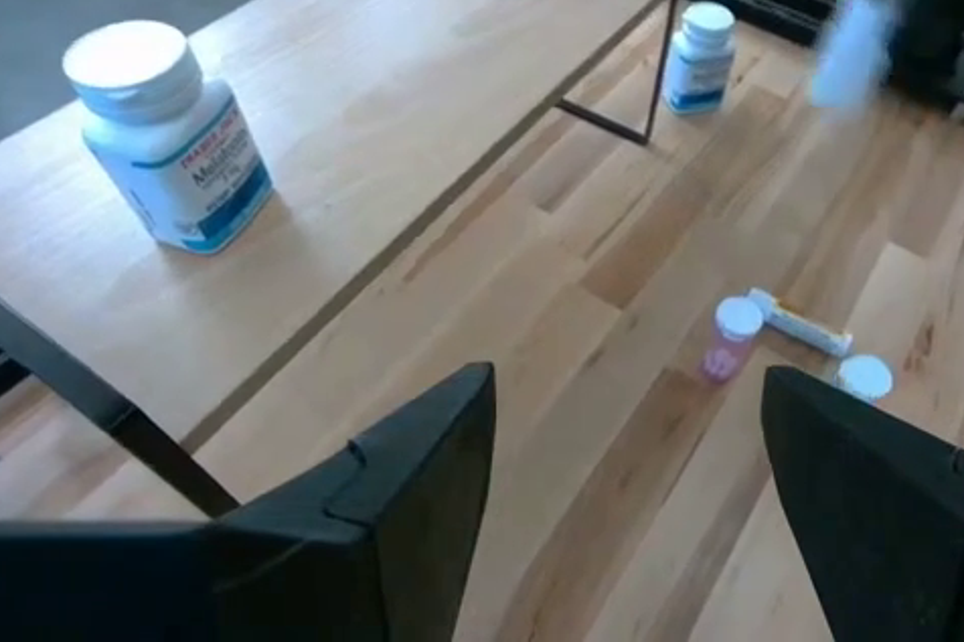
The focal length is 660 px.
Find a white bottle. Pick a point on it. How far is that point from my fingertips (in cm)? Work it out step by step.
Where the fingertips would meet: pixel (642, 397), depth ≈ 11.0 cm
White bottle: pixel (165, 132), depth ≈ 23.5 cm
Ahead = object depth - fingertip depth = 23.5 - 11.0 = 12.5 cm
Right of the fingertips ≈ -16.0 cm
Down from the fingertips ≈ -7.3 cm
Total distance = √(ahead² + right² + down²) = √(12.5² + (-16.0)² + (-7.3)²) = 21.6 cm
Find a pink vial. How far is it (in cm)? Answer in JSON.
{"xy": [736, 308], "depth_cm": 38.5}
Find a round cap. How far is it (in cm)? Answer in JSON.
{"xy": [863, 371], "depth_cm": 36.3}
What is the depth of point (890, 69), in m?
0.609
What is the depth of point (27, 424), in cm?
38.0
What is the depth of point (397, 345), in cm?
42.6
